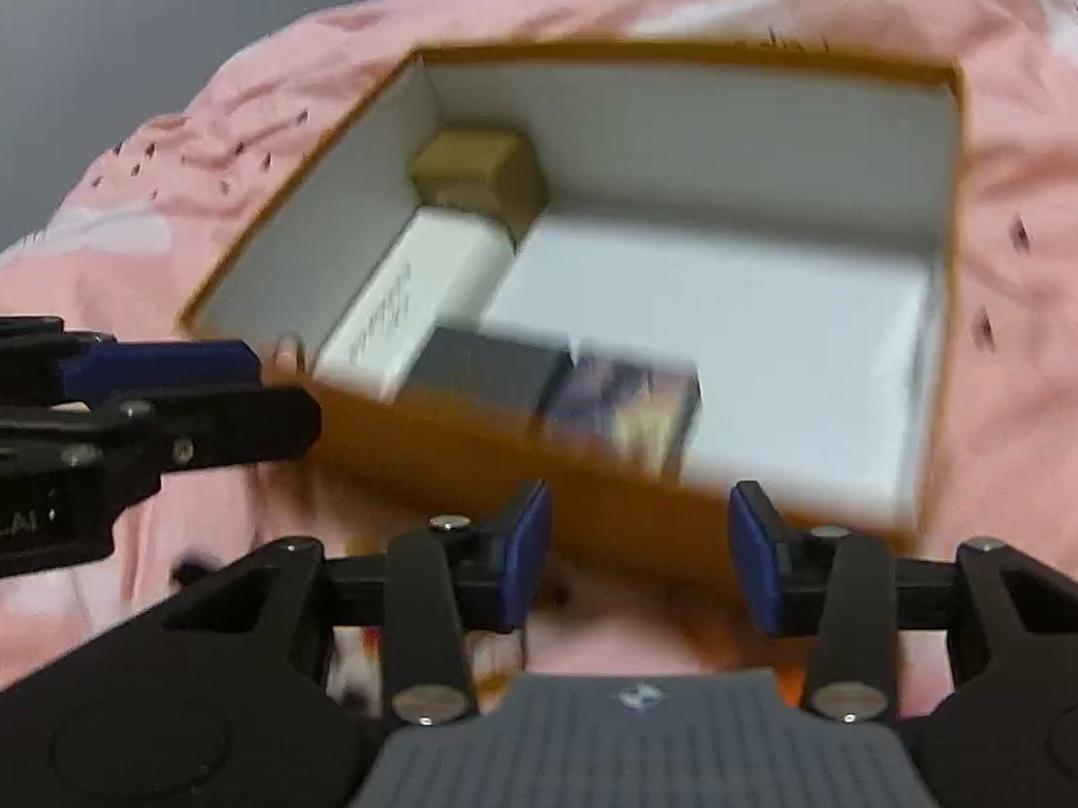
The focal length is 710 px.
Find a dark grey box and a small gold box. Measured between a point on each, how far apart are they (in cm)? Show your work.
Dark grey box: pixel (488, 369), depth ≈ 32.3 cm
Small gold box: pixel (480, 173), depth ≈ 37.6 cm
Gap in the image plane ≈ 10.4 cm
Depth gap = 37.6 − 32.3 = 5.3 cm
Straight-line distance = √(gap in the image plane² + depth gap²) = √(10.4² + 5.3²) = 11.7 cm
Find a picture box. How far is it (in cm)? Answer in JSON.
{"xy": [626, 407], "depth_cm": 31.0}
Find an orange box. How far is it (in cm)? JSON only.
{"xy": [502, 459], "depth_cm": 19.5}
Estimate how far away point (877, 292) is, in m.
0.349
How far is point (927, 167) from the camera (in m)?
0.322
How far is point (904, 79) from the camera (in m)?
0.291
